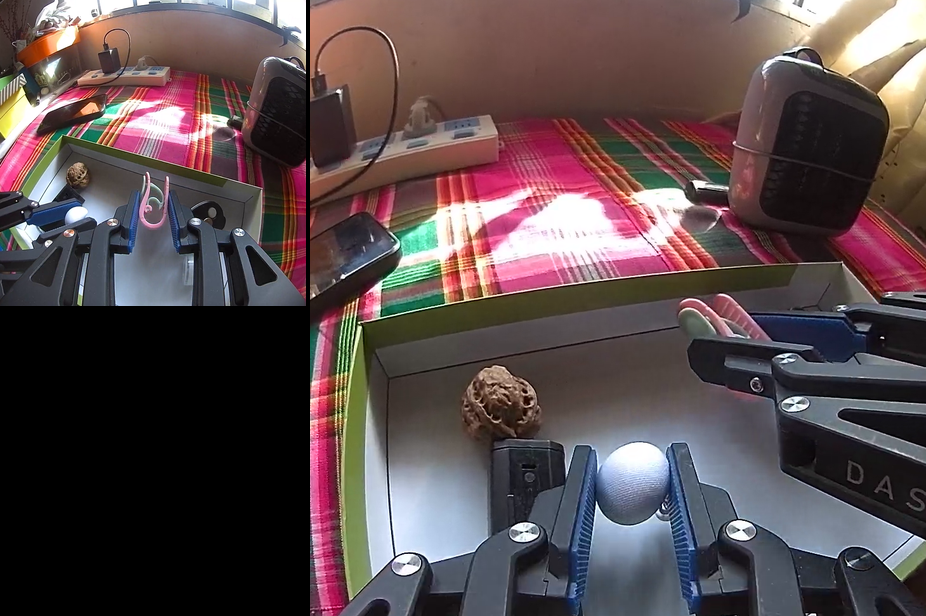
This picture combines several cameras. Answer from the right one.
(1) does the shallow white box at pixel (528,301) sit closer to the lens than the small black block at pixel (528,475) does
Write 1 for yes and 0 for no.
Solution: 0
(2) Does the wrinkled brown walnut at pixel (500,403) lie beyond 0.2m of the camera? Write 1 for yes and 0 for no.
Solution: 0
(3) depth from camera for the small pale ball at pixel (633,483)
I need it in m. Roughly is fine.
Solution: It's 0.10m away.
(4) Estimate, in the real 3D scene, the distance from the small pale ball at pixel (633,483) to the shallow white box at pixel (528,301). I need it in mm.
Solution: roughly 81mm
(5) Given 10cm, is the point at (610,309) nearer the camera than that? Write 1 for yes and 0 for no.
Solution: 0
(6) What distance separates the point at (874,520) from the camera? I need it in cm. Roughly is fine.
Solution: 12cm or so.
